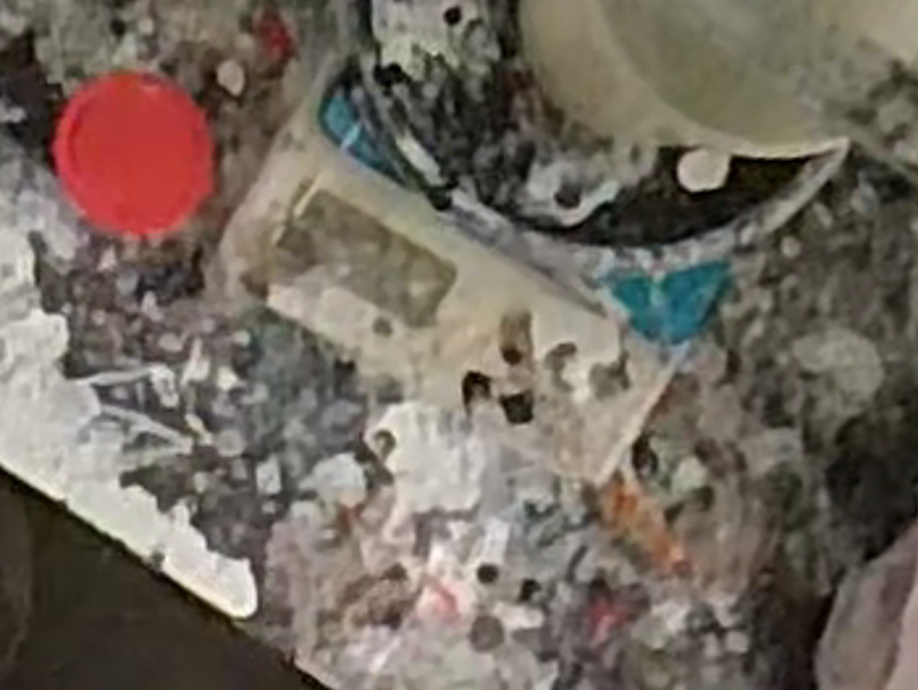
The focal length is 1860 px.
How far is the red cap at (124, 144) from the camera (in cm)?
53.5
